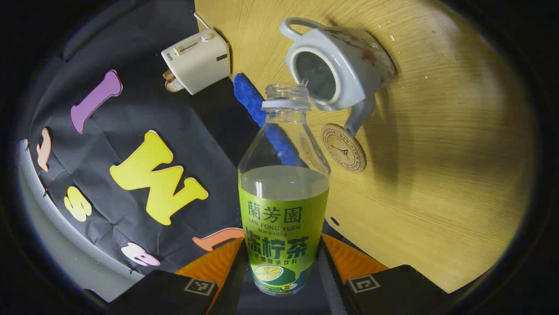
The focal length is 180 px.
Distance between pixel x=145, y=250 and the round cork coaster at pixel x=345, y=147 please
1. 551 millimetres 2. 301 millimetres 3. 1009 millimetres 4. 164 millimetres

3.

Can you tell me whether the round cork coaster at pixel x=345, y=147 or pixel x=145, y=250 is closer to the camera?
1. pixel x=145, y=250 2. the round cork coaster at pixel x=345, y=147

2.

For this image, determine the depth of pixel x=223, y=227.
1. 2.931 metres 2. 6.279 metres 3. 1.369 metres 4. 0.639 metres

4.

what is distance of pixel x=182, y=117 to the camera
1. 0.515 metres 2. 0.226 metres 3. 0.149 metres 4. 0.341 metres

1.

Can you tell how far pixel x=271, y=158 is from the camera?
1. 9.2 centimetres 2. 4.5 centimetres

1.

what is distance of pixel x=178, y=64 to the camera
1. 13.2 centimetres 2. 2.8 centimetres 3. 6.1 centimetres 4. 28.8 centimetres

4.

